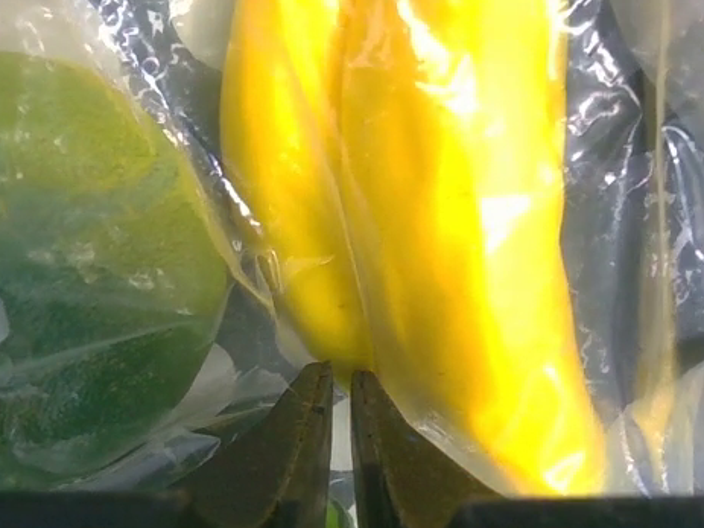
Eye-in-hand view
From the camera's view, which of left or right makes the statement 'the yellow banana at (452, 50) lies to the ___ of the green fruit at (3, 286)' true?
Right.
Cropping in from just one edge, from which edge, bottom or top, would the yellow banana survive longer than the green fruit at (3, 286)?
Bottom.
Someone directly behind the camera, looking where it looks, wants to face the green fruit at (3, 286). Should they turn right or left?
Left.
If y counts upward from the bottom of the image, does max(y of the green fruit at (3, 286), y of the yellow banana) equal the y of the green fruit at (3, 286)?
No.
